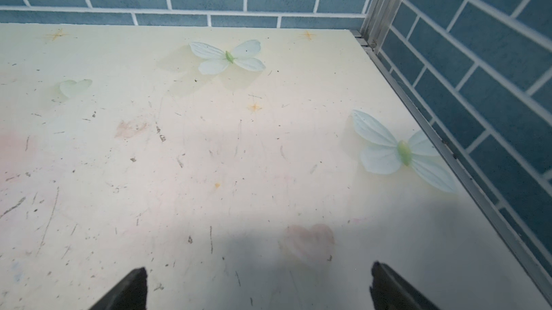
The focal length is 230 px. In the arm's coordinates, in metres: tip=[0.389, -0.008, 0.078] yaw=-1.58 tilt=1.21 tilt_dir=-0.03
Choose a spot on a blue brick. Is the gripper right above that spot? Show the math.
Blue brick: at (512, 53)
Spot straight below the gripper: (248, 308)
Error right in the picture ~ 0.279 m
Error up in the picture ~ 0.211 m
Picture right, in the arm's axes = (cos(yaw), sin(yaw)) = (cos(-1.58), sin(-1.58)) = (-0.009, -1.000)
Picture up, in the arm's axes = (-sin(yaw), cos(yaw)) = (1.000, -0.009)
Move = error right * picture right + error up * picture up = 0.279 * (-0.009, -1.000) + 0.211 * (1.000, -0.009) = (0.208, -0.281) m
New position = tip + move = (0.389, -0.008) + (0.208, -0.281) = (0.597, -0.289) m
Distance to move = sqrt(0.208**2 + (-0.281)**2) = 0.350 m
Lined up (within 0.02 m)? 0.350 >= 0.02, so no
